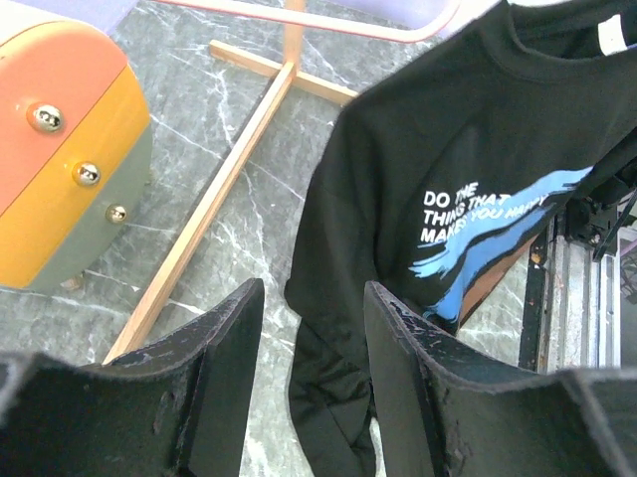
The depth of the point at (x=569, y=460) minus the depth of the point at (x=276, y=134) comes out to -0.531 m.
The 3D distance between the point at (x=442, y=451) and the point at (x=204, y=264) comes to 0.439 m.
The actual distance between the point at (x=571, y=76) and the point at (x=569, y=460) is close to 0.317 m.
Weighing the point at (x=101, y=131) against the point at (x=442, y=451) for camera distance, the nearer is the point at (x=442, y=451).
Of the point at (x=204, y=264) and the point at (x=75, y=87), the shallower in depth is the point at (x=75, y=87).
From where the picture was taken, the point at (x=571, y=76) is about 0.273 m away.
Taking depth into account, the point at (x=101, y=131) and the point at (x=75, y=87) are 0.052 m apart.
